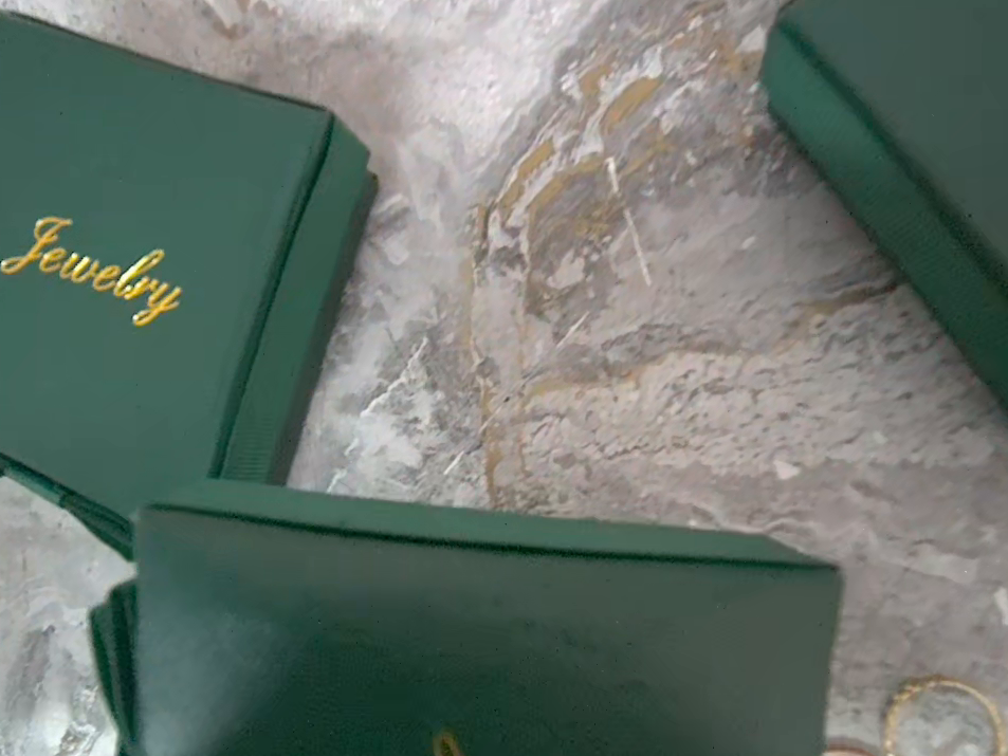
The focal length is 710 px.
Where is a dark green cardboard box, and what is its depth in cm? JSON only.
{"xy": [160, 202], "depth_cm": 14.3}
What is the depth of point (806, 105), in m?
0.120
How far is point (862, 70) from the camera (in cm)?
10.9
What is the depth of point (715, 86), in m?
0.149
